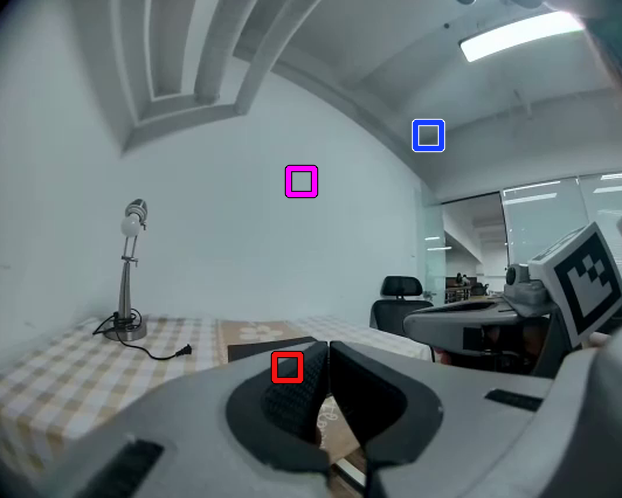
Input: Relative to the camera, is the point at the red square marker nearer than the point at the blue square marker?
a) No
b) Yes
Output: b) Yes
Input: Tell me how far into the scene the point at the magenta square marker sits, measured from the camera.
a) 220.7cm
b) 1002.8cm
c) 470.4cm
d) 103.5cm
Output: d) 103.5cm
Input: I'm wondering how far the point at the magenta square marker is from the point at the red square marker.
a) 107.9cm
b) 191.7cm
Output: a) 107.9cm
